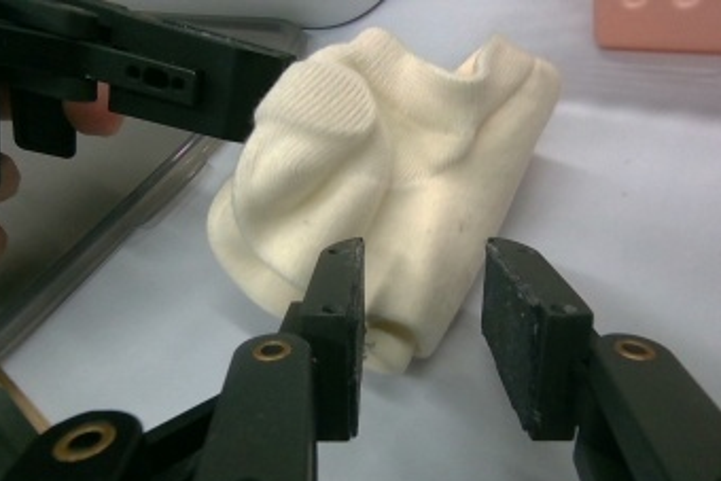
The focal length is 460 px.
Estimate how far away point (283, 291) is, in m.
0.106
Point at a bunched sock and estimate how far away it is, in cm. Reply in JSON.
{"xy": [397, 181], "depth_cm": 11.5}
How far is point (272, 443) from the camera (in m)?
0.048
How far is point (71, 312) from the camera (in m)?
0.173
